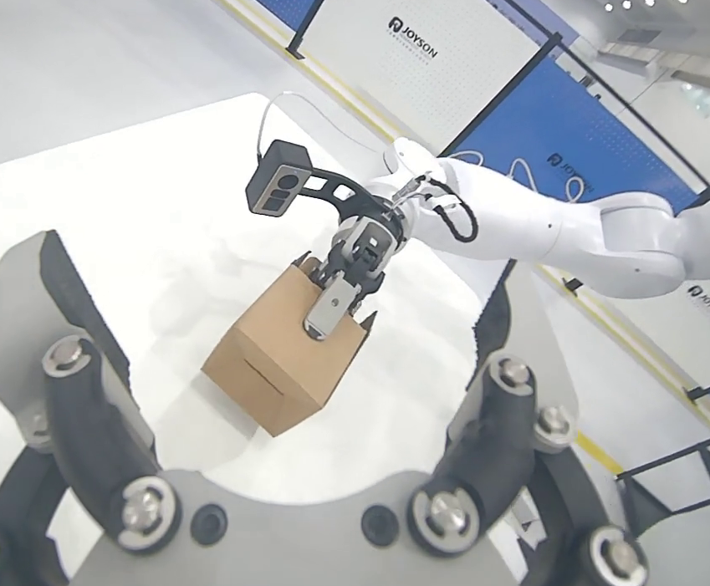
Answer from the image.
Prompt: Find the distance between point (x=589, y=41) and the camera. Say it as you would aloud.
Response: five hundred fifty centimetres

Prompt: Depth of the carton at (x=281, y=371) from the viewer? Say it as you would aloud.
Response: twenty-seven centimetres

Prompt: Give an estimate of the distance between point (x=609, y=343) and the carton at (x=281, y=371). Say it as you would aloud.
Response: three hundred twenty-two centimetres

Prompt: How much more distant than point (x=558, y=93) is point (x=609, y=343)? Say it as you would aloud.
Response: forty-eight centimetres

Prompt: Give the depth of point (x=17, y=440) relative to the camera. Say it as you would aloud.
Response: twenty-two centimetres

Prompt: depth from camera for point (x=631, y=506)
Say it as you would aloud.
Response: one hundred eighty-four centimetres

